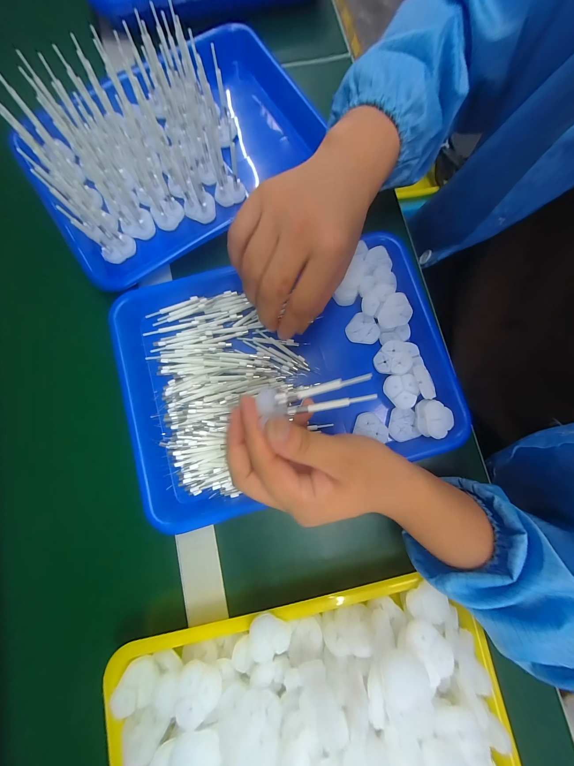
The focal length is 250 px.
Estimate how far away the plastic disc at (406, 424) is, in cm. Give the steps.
Edges: (403, 409), (403, 442)
Real size ~ 3.5 cm
Apparent size = 442 - 409 = 33 px
Depth = focal length * real size / apparent size = 250 * 3.5 / 33 = 26.5 cm
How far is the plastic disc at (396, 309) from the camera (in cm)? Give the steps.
Edges: (394, 292), (394, 329)
Real size ~ 3.9 cm
Apparent size = 329 - 292 = 37 px
Depth = focal length * real size / apparent size = 250 * 3.9 / 37 = 26.4 cm
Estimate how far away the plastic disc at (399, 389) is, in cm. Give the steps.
Edges: (383, 391), (419, 391)
Real size ~ 3.8 cm
Apparent size = 419 - 383 = 36 px
Depth = focal length * real size / apparent size = 250 * 3.8 / 36 = 26.4 cm
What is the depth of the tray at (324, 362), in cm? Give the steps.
Edges: (127, 423), (440, 333)
Real size ~ 35.1 cm
Apparent size = sqrt((440 - 127)**2 + (423 - 333)**2) = 326 px
Depth = focal length * real size / apparent size = 250 * 35.1 / 326 = 26.9 cm
